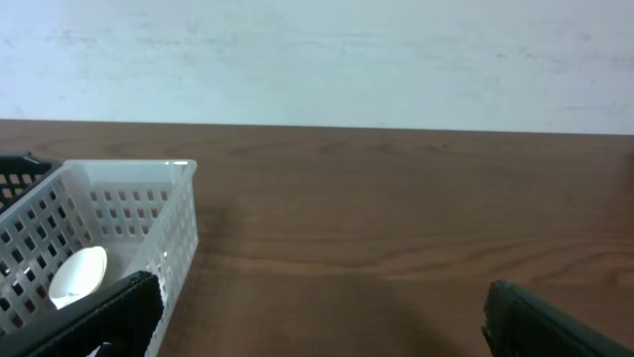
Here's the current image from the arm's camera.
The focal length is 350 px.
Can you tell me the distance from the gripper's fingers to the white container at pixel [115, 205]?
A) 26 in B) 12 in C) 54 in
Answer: B
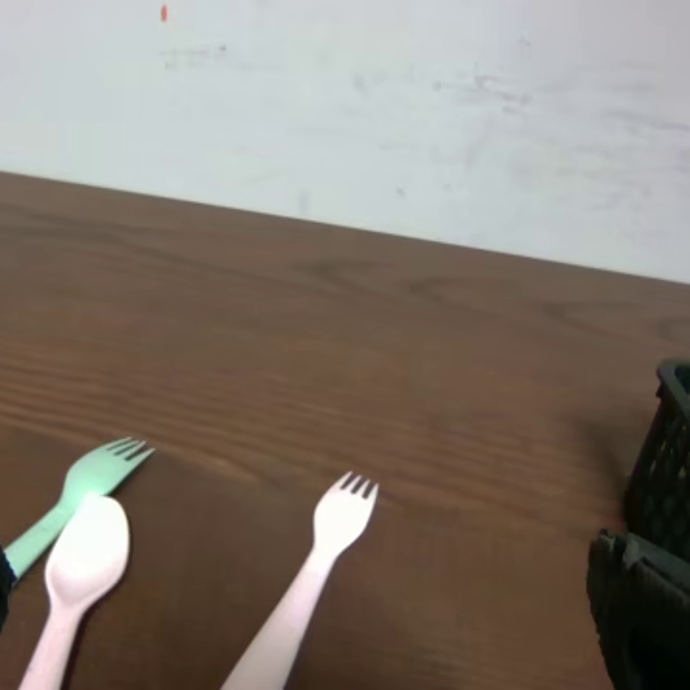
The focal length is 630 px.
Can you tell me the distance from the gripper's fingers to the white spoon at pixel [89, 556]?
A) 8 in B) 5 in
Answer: A
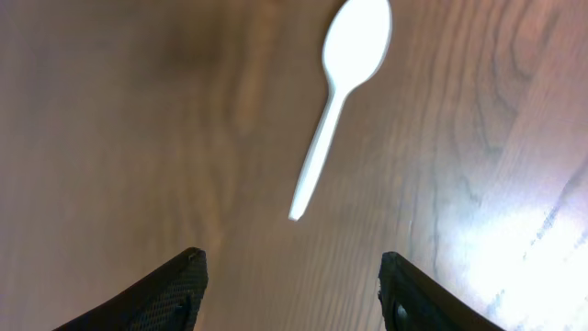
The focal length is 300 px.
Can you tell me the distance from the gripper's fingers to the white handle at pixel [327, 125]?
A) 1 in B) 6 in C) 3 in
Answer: B
